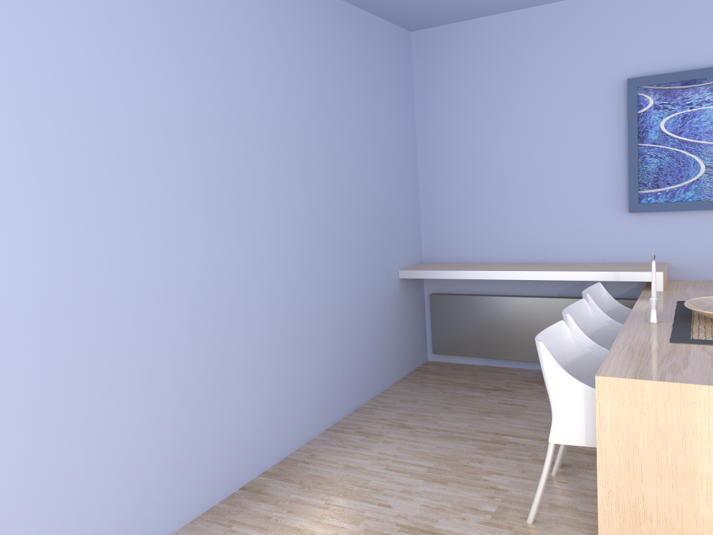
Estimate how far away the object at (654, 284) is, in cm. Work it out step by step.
Edge pixels: (653, 254), (653, 323)
Physical size ~ 34.3 cm
Size in pixels = 323 - 254 = 69 px
Focal length ~ 620 px
Depth = focal length * physical size / size in pixels = 620 * 34.3 / 69 = 308.2 cm
